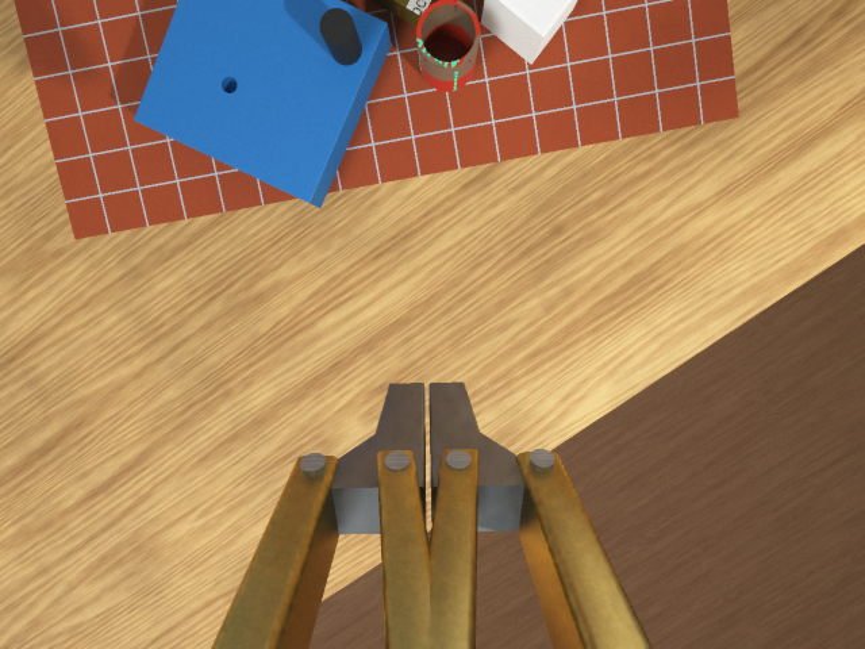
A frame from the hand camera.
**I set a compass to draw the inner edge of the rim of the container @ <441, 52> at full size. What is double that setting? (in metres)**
~0.026 m

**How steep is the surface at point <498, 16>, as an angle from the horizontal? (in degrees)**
~90°

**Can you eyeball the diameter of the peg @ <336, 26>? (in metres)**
~0.016 m

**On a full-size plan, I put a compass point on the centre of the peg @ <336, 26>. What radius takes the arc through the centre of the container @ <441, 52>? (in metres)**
~0.050 m

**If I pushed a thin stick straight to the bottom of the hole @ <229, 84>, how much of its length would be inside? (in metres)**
~0.007 m

